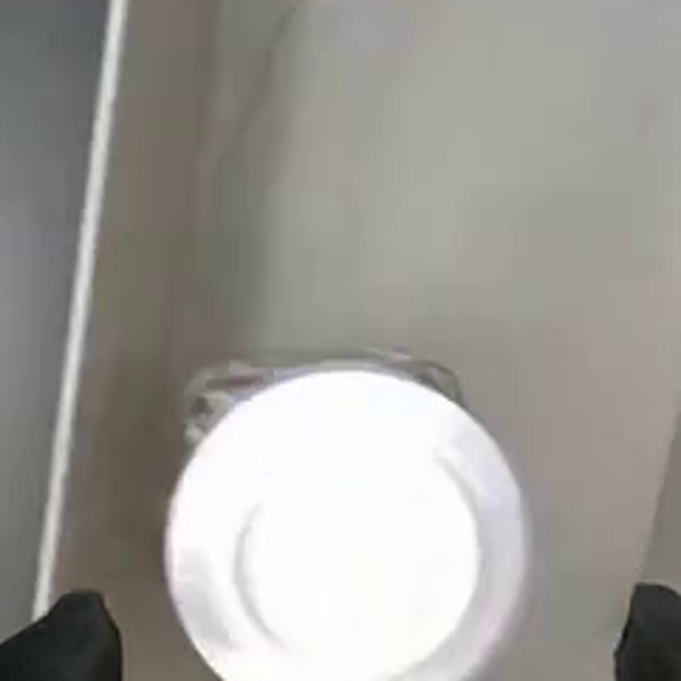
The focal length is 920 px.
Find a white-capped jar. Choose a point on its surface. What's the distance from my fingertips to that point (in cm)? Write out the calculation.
Where the fingertips would meet: at (367, 640), depth: about 11.0 cm
White-capped jar: at (343, 538), depth: about 10.7 cm
Ahead = object depth - fingertip depth = 10.7 - 11.0 = -0.3 cm
Right of the fingertips: about -0.3 cm
Down from the fingertips: about -1.2 cm
Total distance = sqrt(ahead^2 + right^2 + down^2) = sqrt((-0.3)^2 + (-0.3)^2 + (-1.2)^2) = 1.3 cm
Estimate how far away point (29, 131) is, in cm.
19.7
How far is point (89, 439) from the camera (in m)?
0.145
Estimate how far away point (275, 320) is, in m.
0.207
